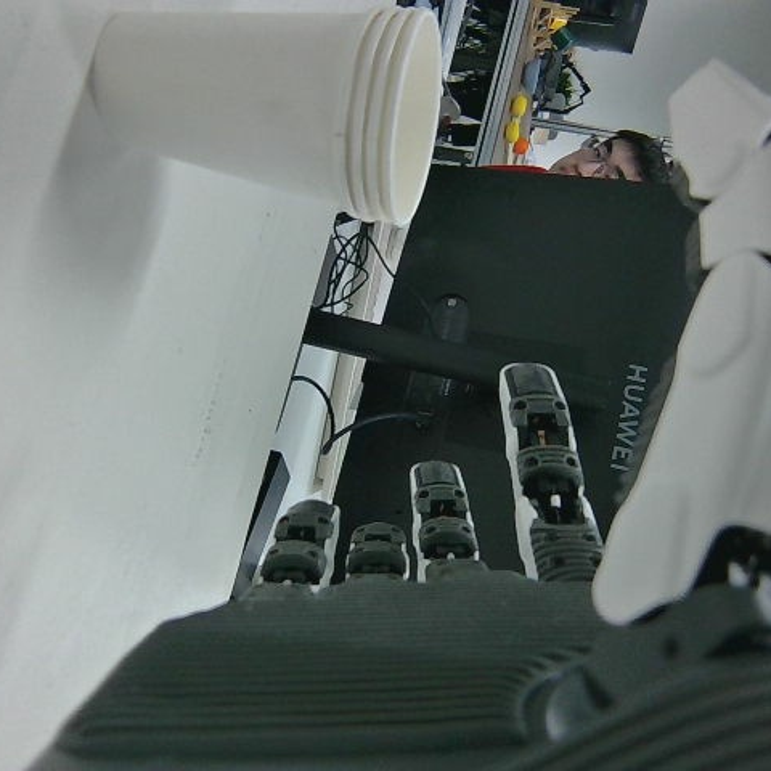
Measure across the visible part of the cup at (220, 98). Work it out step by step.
Real size: about 13.8 cm
Edge pixels: (92, 86), (436, 119)
Size in pixels = sqrt((436 - 92)^2 + (119 - 86)^2) = 346 px
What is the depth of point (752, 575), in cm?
8.1
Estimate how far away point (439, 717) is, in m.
0.076
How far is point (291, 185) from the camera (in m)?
0.288
